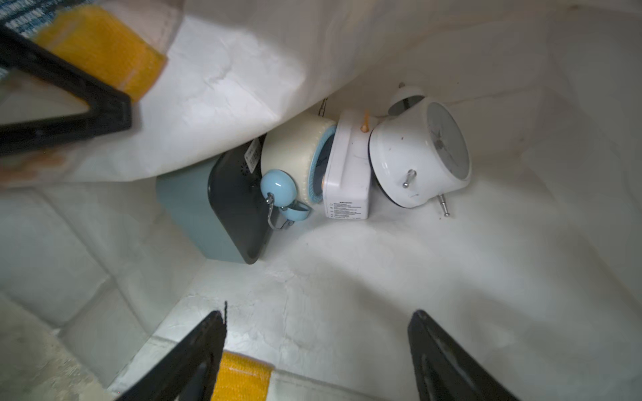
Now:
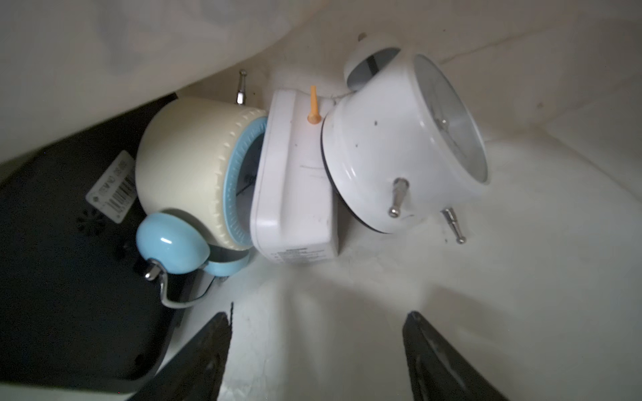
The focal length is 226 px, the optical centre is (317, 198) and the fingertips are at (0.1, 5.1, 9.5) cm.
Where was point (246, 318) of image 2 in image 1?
[306, 243]
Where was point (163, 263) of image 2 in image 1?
[274, 196]
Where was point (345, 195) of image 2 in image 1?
[378, 176]
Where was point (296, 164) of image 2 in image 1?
[351, 154]
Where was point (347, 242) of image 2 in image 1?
[373, 212]
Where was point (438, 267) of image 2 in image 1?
[430, 233]
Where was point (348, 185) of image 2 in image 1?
[381, 171]
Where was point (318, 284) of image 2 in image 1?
[352, 231]
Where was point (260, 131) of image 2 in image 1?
[332, 133]
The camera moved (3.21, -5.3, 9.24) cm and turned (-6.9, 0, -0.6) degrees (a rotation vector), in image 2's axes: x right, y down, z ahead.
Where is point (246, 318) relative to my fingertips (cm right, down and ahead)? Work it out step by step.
Match in image 1: (306, 243)
Lens distortion: small
With the camera's turn undone = (306, 243) rotated by (6.9, 0, 0.6) degrees = (306, 215)
Shift in y = 215 − 318 = -103 px
Pixels from centre = 215 − 198 = 17 px
Depth = (focal length × move down − pixels from centre × move ahead) / shift = (226 × (-5.3) − 17 × 9.24) / (-103) = (-1197.8 − 157.08) / (-103) = -1354.88 / (-103) = 13.2 cm
Right of the camera ≈ -4.1 cm
Down from the camera ≈ 6.5 cm
From the fingertips = (right, down, depth) − fingertips = (-4.1, 6.5, 13.2) − (0.1, 5.1, 9.5) = (-4.2, 1.4, 3.7) cm
If I closed now, would that point be between the fingertips? no
